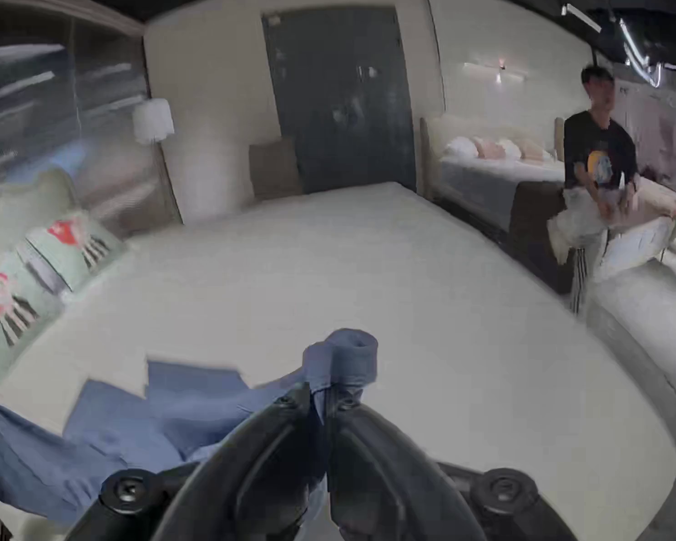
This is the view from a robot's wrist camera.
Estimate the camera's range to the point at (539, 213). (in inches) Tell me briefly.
The distance between the lens and the point at (539, 213) is 47.9 inches.

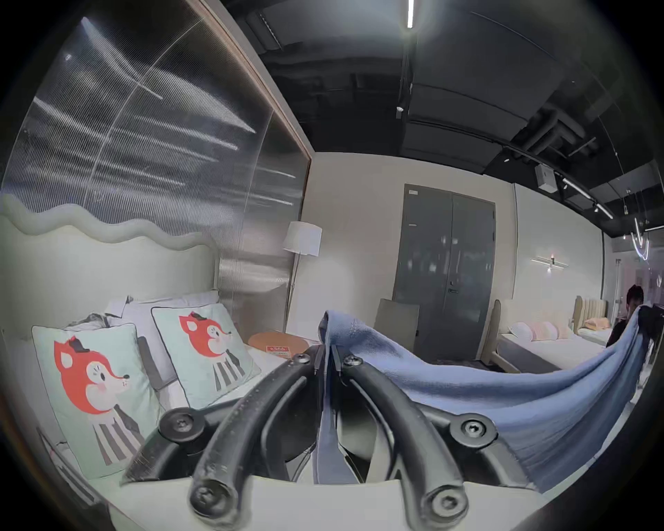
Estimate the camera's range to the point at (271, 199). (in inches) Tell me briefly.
The distance between the lens and the point at (271, 199) is 74.3 inches.

